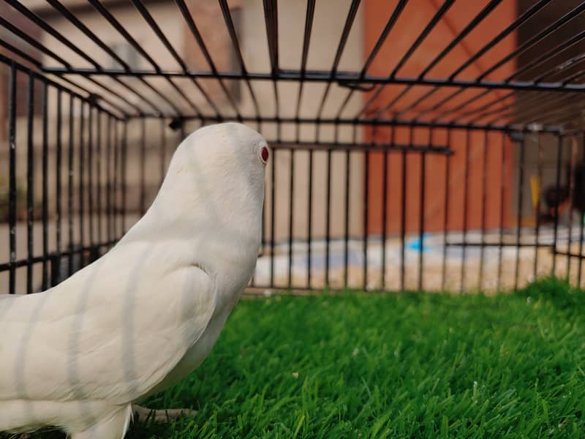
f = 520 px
- How far back from the lens is the vertical cage bar at (12, 175) (millimetres)? No need to be exact.
- 400 mm
